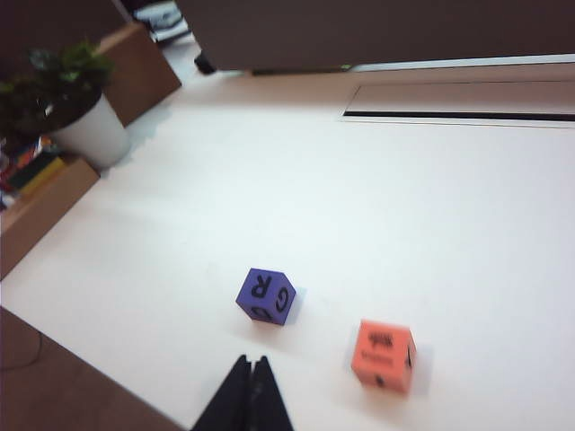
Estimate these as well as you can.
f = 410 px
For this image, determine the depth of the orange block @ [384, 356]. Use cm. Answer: The depth is 40 centimeters.
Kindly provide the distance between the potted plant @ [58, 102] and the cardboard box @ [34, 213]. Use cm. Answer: Around 24 centimeters.
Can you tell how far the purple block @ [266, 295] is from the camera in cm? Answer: The depth is 50 centimeters.
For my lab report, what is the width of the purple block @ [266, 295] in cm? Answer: Approximately 7 centimeters.
